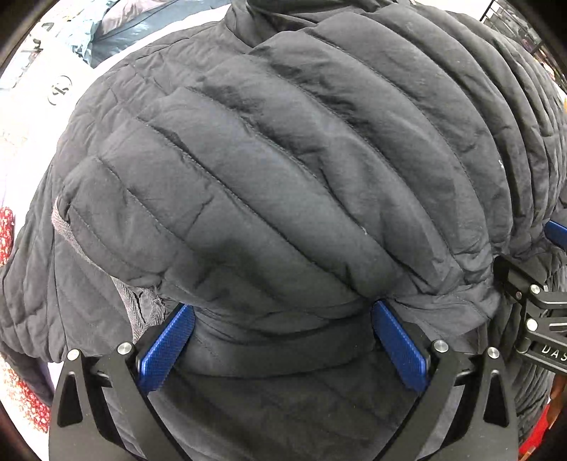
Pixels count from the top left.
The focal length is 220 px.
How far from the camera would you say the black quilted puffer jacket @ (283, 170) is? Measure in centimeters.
6.5

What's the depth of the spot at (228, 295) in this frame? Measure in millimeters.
80

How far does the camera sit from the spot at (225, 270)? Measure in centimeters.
7.9

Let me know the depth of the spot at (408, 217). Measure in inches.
2.6

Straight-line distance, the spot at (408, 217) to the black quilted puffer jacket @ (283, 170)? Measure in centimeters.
4.5

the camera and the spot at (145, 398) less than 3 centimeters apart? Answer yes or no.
No.

